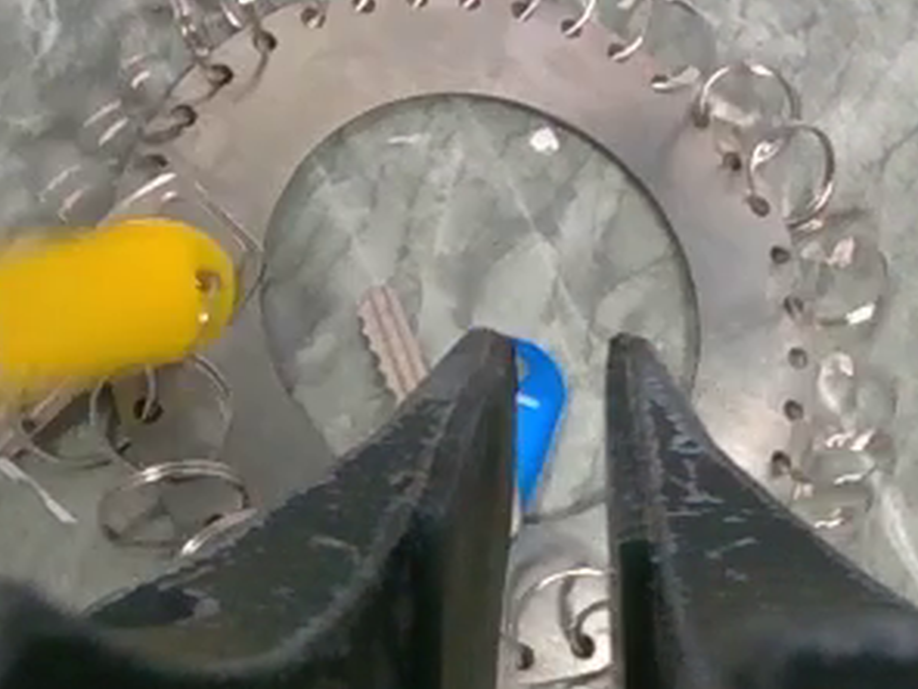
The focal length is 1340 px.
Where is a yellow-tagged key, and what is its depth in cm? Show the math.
Position in the image: (38, 315)
Opposite edges: (44, 237), (88, 386)
Size in the image = sqrt((88 - 44)**2 + (386 - 237)**2) = 155 px
True size ~ 2.4 cm
Depth = focal length * true size / size in the image = 1340 * 2.4 / 155 = 20.7 cm
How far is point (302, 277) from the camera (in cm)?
24.5
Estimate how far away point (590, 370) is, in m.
0.26
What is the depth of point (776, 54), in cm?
31.5
